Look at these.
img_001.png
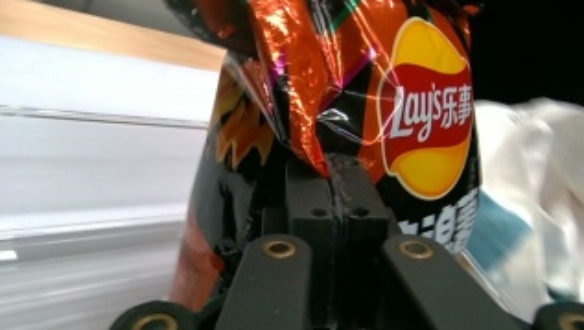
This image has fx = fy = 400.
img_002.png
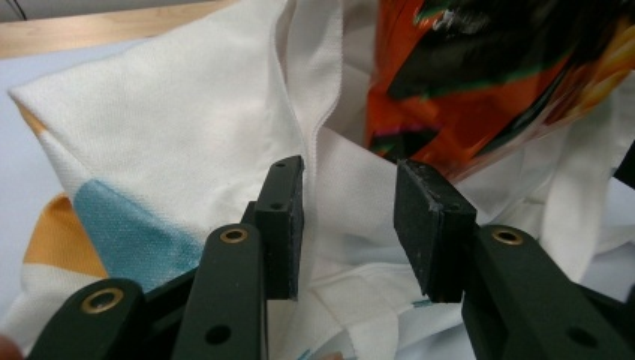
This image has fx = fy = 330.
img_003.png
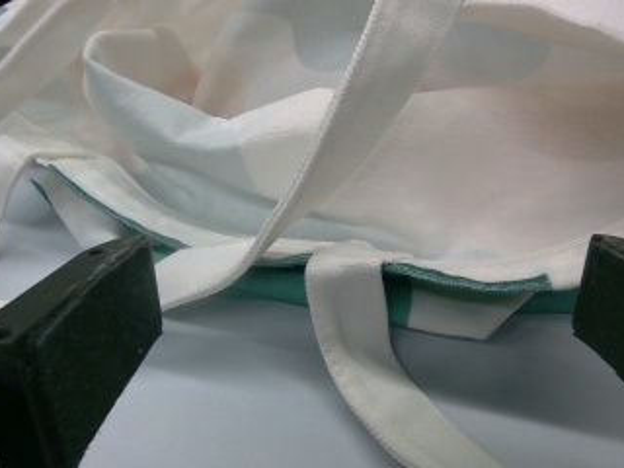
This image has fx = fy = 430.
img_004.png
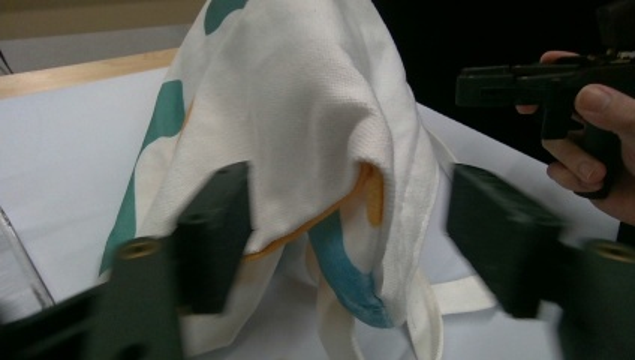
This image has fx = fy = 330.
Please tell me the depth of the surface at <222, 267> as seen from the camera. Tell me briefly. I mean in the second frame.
About 6.2 cm.
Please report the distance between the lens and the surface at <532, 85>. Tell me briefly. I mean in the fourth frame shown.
Depth: 24.1 cm.
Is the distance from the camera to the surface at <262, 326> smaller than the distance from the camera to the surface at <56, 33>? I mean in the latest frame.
Yes
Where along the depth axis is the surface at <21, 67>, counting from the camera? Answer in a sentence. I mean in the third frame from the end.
I'd estimate 23.8 cm.
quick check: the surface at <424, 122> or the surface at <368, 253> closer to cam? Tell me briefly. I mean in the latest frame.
The surface at <368, 253>, I think.
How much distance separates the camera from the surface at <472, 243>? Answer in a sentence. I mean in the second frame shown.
I'd estimate 7.1 cm.
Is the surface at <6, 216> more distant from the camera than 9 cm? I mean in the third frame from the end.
Yes
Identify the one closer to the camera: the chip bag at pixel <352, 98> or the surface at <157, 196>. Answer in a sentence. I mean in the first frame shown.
The chip bag at pixel <352, 98> is in front.
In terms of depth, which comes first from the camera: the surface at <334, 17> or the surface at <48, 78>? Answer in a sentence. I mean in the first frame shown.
It's the surface at <334, 17>.
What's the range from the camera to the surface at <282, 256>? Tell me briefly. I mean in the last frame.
Roughly 22.8 cm.
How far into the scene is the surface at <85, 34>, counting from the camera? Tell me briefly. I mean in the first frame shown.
Around 37.3 cm.
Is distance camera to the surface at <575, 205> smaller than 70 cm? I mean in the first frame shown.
Yes
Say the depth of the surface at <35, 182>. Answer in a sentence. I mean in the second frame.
That's 18.2 cm.
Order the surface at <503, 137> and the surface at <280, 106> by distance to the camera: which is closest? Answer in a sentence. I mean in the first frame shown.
The surface at <280, 106> is in front.
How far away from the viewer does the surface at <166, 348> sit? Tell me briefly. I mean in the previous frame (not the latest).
Depth: 16.8 cm.
